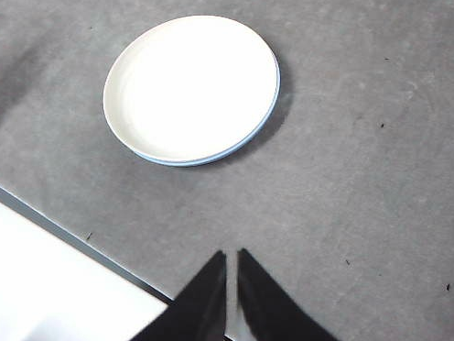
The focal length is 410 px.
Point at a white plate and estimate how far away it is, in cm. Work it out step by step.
Location: (190, 87)
Opposite edges: (112, 130), (271, 50)
Size in the image = sqrt((271 - 112)^2 + (130 - 50)^2) = 178 px
Physical size ≈ 20.2 cm
Depth = focal length * physical size / size in the image = 410 * 20.2 / 178 = 46.5 cm
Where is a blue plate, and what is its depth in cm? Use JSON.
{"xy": [271, 110], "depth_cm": 43.8}
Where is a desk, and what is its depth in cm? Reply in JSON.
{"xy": [387, 128], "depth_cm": 42.3}
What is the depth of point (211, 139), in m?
0.452
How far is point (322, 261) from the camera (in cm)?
37.9
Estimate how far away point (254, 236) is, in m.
0.404
